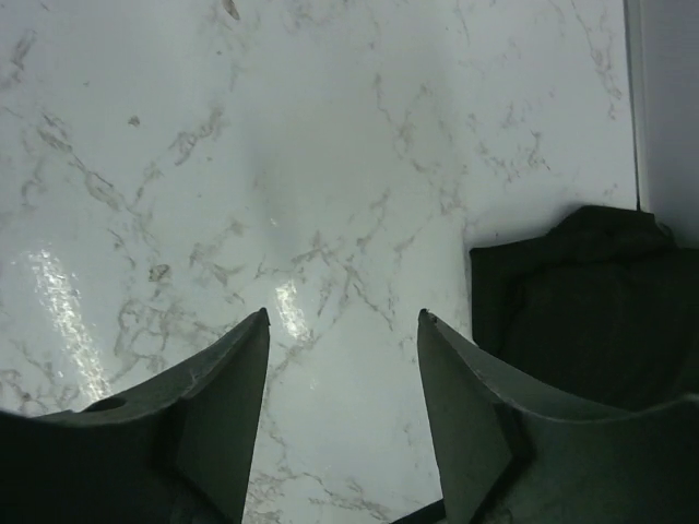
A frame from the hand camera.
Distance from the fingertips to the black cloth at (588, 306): 23.4 centimetres.
